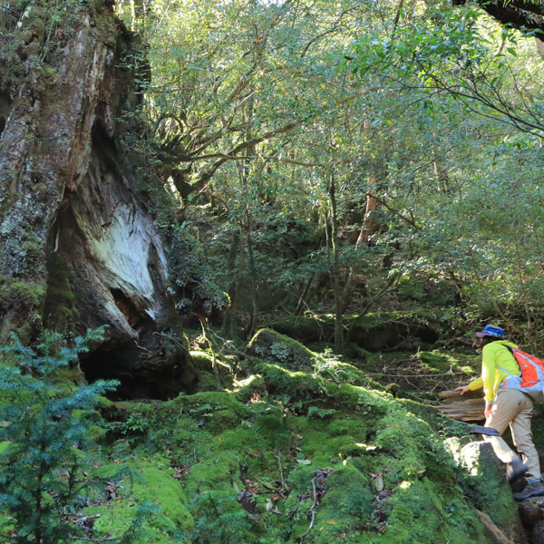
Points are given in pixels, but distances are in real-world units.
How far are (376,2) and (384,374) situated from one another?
877 cm

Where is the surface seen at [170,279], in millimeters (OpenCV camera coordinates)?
(-1882, 142, 8406)

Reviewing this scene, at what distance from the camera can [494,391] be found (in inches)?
253

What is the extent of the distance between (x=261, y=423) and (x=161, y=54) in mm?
7938

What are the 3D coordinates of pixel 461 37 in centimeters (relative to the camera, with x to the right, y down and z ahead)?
(220, -273, 531)

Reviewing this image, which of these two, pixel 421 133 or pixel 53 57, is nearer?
pixel 53 57

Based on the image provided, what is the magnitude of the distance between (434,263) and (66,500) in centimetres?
965

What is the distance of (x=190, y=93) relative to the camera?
10.5 meters

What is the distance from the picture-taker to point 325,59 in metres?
8.58

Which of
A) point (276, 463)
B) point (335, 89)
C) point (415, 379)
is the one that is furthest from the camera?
point (415, 379)

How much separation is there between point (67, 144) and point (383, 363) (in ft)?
30.7

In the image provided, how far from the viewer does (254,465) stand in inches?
188

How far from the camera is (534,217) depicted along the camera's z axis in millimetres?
8375

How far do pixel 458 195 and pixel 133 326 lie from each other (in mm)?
7505

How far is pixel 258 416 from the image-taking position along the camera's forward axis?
5.48 metres

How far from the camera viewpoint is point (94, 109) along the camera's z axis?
7105 millimetres

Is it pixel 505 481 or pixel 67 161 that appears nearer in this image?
pixel 505 481

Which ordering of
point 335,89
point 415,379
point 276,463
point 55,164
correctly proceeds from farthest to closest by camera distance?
1. point 415,379
2. point 335,89
3. point 55,164
4. point 276,463

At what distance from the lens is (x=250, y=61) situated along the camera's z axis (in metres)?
10.4

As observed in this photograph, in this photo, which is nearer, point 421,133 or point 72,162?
point 72,162

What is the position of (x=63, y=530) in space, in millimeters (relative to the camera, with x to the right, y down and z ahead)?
(-918, 1138, 2002)

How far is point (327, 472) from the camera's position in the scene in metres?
4.55

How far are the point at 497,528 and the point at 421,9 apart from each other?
14.2 m
